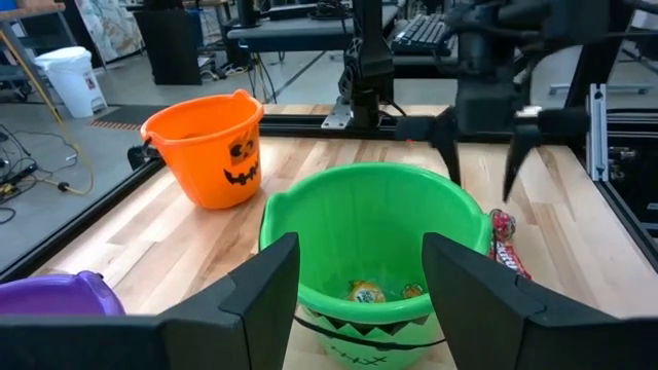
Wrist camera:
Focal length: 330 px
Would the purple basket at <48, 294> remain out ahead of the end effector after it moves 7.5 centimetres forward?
Yes.
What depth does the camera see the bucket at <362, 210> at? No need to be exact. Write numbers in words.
Thirty-four centimetres.
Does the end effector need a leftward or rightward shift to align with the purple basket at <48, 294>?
Left.
